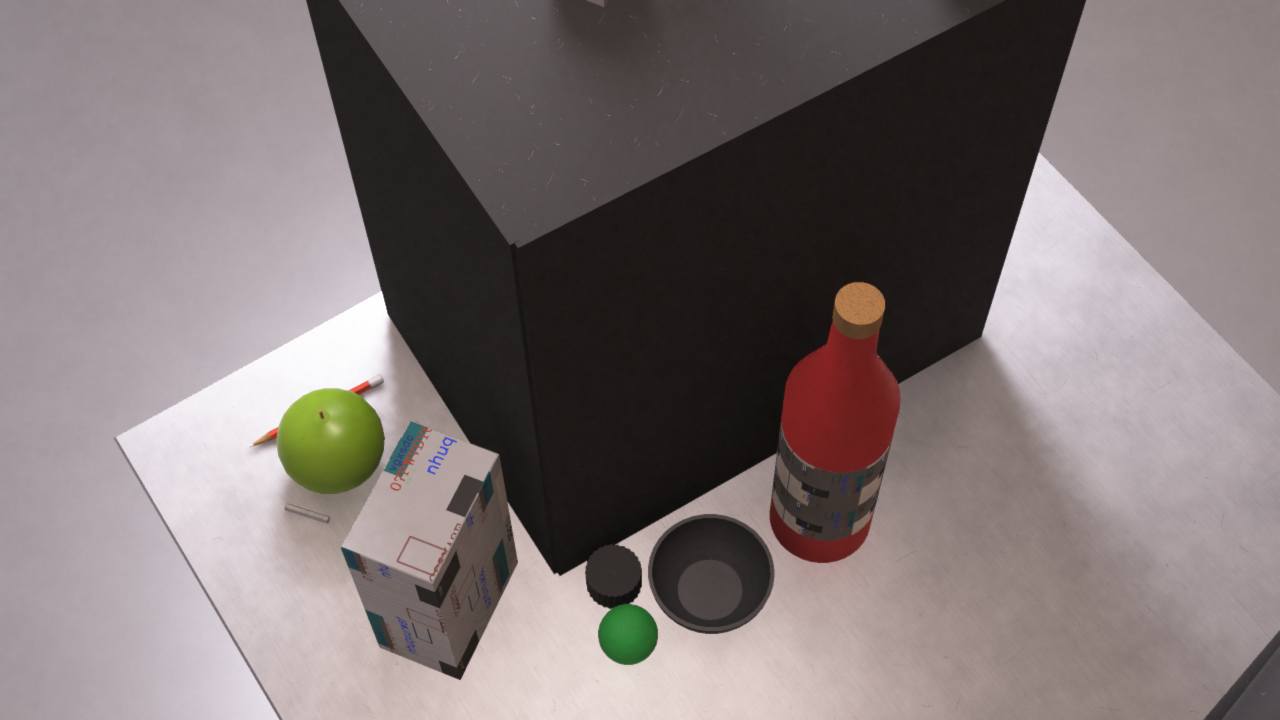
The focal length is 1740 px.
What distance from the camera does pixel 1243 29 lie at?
2418 mm

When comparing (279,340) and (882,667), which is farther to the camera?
(279,340)

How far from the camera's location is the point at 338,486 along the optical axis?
127.5cm

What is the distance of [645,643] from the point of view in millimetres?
1215

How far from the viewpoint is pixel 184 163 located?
2.32 metres

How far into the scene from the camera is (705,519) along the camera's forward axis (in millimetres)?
1262

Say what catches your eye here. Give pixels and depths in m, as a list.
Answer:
- cap [613,576]: 1.253 m
- ball [628,634]: 1.211 m

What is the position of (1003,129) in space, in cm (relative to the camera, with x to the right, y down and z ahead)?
(23.3, -14.8, 111.2)

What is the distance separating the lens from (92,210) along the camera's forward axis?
2283 mm

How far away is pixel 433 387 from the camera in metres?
1.36

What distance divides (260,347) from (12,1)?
27.89 inches

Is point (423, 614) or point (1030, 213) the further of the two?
point (1030, 213)

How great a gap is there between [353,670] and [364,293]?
40.48 inches

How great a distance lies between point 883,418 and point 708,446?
0.550ft

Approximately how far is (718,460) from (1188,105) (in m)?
1.34

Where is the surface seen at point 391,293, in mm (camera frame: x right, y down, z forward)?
(-190, -51, 1326)

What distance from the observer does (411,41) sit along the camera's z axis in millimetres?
974

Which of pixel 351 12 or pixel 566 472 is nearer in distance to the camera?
pixel 351 12
